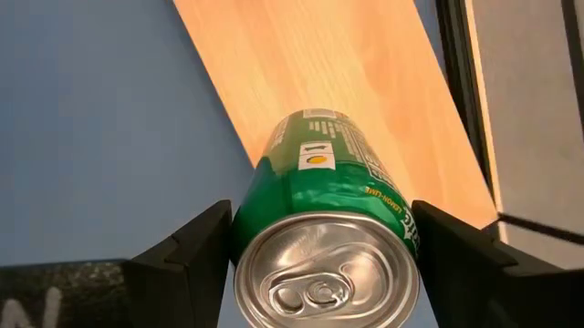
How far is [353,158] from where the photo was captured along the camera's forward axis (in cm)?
9.5

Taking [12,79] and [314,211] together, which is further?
[12,79]

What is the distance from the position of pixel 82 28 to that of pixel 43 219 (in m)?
0.171

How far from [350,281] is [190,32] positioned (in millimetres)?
230

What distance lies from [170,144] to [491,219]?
311 millimetres

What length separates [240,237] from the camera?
0.085m

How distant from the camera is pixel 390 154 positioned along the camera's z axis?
10.41 inches

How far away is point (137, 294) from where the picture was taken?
0.045m

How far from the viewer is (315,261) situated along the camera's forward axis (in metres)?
0.079

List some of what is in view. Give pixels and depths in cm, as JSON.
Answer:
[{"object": "green can", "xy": [324, 232], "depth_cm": 7.7}]

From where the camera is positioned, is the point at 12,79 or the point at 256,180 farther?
the point at 12,79

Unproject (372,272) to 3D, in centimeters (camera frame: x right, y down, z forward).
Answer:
(2.1, 2.9, 8.0)

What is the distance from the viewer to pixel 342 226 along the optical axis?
7.6 centimetres

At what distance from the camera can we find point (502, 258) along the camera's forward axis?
67 millimetres

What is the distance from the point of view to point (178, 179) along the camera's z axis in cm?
27.4

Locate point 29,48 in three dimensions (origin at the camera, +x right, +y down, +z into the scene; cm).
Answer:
(-22.9, -10.1, 25.3)

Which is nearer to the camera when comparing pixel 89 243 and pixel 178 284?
pixel 178 284

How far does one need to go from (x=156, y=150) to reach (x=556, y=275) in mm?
281
